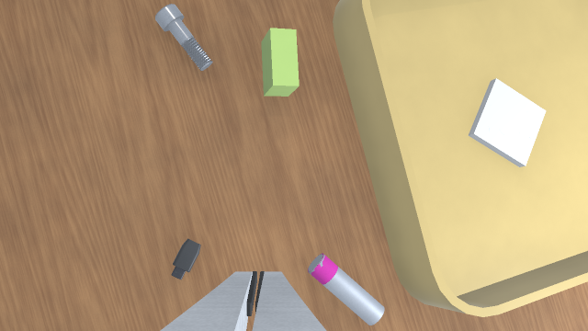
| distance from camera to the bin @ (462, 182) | 0.452 meters. |
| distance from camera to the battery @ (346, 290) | 0.394 meters. |
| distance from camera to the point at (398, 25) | 0.455 meters. |
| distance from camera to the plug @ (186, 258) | 0.373 meters. |
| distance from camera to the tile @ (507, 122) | 0.464 meters. |
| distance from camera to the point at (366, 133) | 0.422 meters. |
